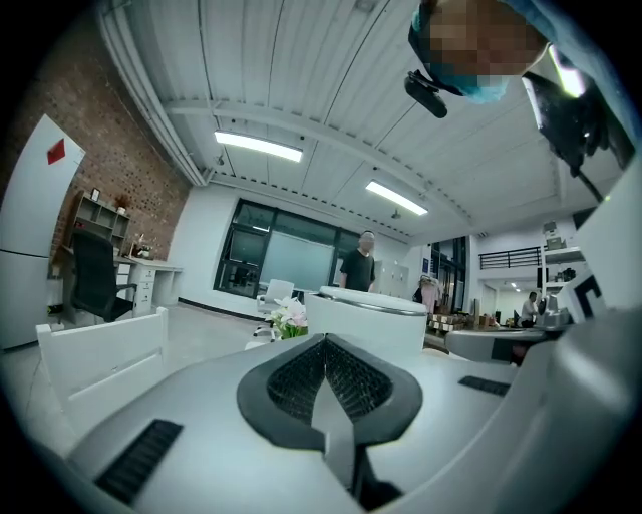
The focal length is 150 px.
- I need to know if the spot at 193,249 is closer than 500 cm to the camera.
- Yes.
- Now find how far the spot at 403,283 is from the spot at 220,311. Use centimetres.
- 416.1 cm.
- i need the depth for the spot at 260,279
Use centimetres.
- 317.2 cm.
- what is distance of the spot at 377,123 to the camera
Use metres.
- 1.317 m.
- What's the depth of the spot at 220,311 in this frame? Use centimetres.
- 261.8 cm.
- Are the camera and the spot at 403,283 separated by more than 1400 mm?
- Yes.
